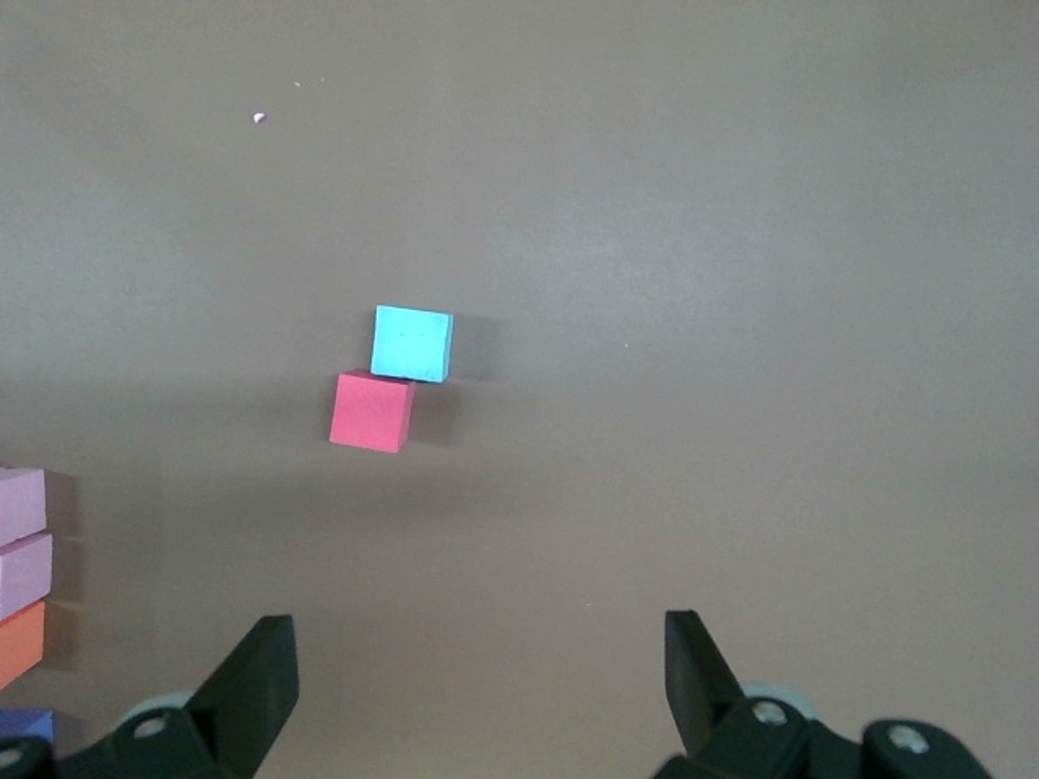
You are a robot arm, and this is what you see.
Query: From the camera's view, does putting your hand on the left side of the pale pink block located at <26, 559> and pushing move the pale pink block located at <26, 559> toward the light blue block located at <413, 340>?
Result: Yes
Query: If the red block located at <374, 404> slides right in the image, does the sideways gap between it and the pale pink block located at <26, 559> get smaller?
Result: No
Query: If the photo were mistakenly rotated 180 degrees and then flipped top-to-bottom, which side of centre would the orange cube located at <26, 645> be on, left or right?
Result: Right
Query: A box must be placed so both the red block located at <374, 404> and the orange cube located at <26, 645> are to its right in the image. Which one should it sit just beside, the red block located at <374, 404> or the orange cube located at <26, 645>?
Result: The orange cube
